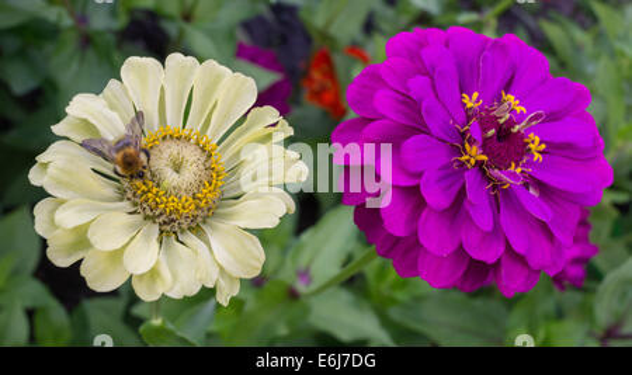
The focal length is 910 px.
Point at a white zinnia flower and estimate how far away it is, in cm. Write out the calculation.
Location: (174, 183)
Opposite edges: (48, 245), (284, 121)
Span in pixels = sqrt((284 - 48)**2 + (245 - 121)**2) = 267 px
Real span ~ 6.8 cm
Distance from the camera = focal length * real span / span in pixels = 910 * 6.8 / 267 = 23.2 cm
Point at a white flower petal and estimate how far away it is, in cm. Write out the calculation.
Location: (264, 172)
Opposite edges: (224, 186), (301, 160)
Span in pixels = sqrt((301 - 224)**2 + (186 - 160)**2) = 81 px
Real span ~ 2.1 cm
Distance from the camera = focal length * real span / span in pixels = 910 * 2.1 / 81 = 23.6 cm
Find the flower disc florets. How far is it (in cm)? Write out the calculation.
Location: (177, 179)
Opposite edges: (162, 231), (191, 131)
Span in pixels = sqrt((191 - 162)**2 + (231 - 131)**2) = 104 px
Real span ~ 2.7 cm
Distance from the camera = focal length * real span / span in pixels = 910 * 2.7 / 104 = 23.6 cm
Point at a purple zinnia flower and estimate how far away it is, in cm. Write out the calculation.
Location: (475, 162)
Opposite edges: (388, 44), (573, 283)
Span in pixels = sqrt((573 - 388)**2 + (283 - 44)**2) = 302 px
Real span ~ 8.0 cm
Distance from the camera = focal length * real span / span in pixels = 910 * 8.0 / 302 = 24.1 cm
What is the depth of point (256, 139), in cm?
24.2
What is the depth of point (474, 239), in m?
0.229
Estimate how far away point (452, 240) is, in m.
0.228
